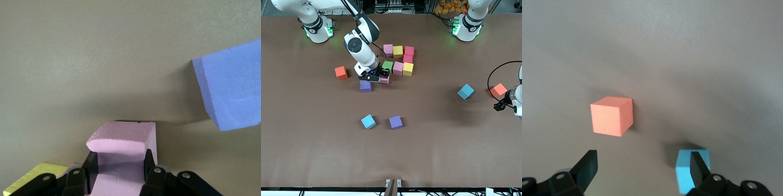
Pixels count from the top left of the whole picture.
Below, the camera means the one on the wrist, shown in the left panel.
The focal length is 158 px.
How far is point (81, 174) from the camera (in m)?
0.112
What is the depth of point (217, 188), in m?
0.190
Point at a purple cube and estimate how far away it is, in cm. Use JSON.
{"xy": [232, 94], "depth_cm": 11.2}
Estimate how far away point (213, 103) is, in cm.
11.7
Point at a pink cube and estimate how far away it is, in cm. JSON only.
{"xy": [122, 134], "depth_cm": 15.0}
